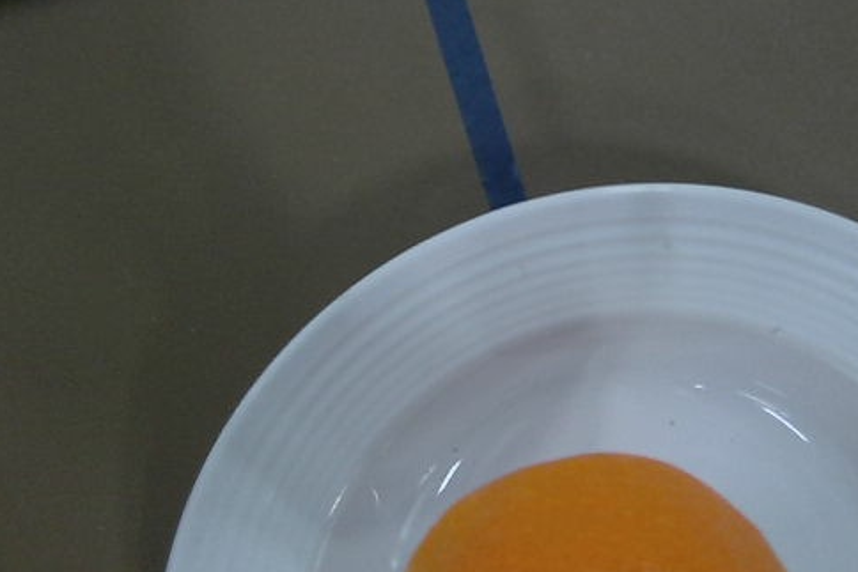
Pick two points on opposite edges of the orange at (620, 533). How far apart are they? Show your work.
Physical size ≈ 6.2 cm
Edge pixels: (429, 533), (759, 533)
Size in pixels = 759 - 429 = 330 px
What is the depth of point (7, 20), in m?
0.193
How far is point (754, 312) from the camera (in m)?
0.174
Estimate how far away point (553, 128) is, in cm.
19.4
